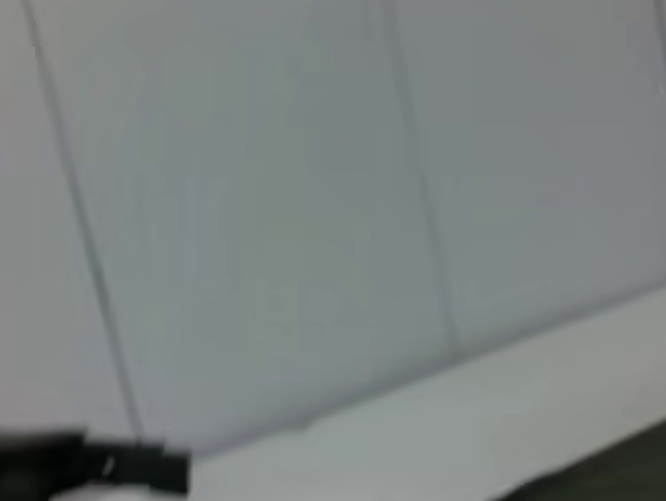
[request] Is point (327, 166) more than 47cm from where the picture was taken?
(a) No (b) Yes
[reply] b
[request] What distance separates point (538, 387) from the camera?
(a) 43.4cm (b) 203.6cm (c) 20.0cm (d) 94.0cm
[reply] d
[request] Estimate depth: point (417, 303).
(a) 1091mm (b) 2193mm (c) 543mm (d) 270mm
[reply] a
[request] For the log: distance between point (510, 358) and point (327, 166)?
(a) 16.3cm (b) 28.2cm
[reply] b
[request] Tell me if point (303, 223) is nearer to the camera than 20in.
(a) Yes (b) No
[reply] b
